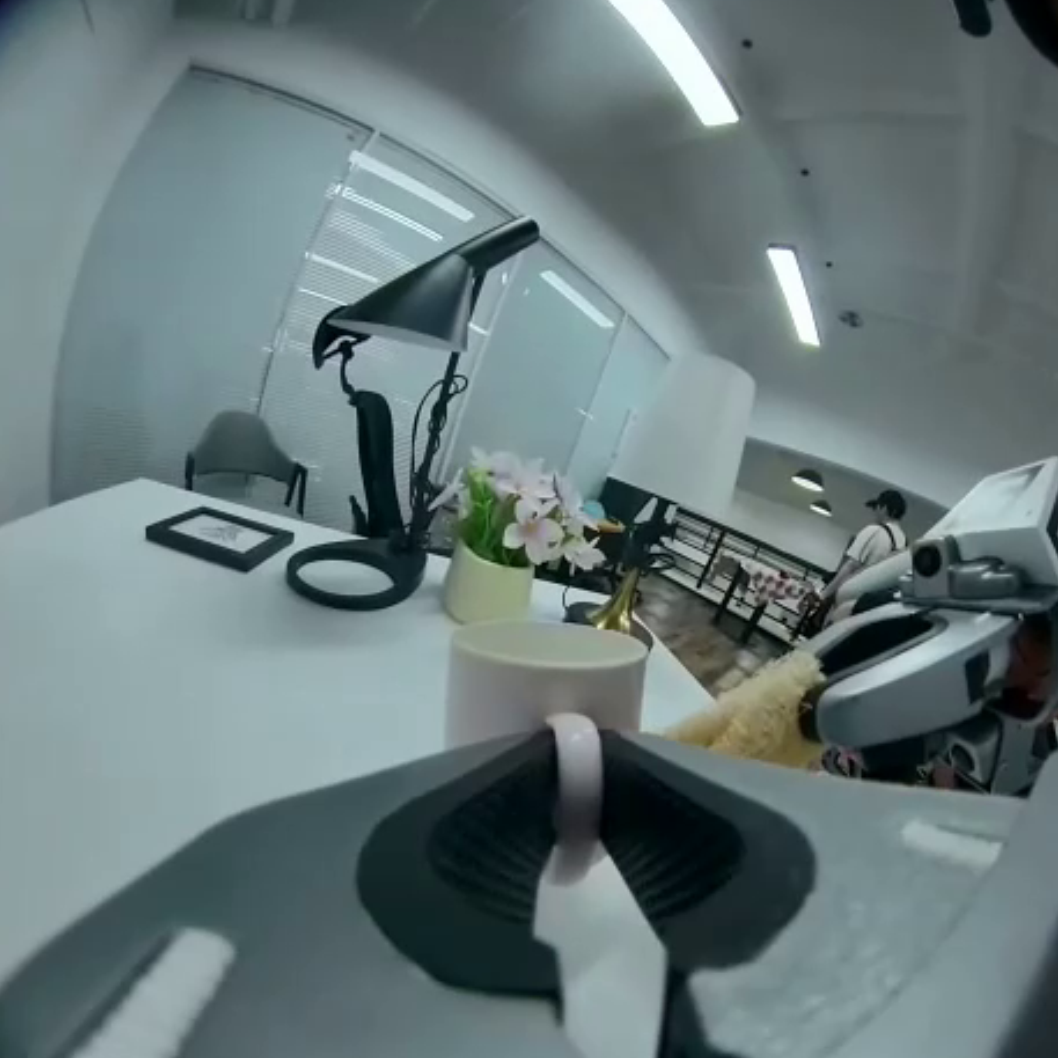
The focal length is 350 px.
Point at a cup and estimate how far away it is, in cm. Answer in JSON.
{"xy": [515, 672], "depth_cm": 11.4}
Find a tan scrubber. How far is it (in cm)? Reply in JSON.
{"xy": [753, 723], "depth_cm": 11.5}
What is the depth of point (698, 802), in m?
0.061
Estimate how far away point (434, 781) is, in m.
0.066
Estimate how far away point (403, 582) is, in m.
0.393
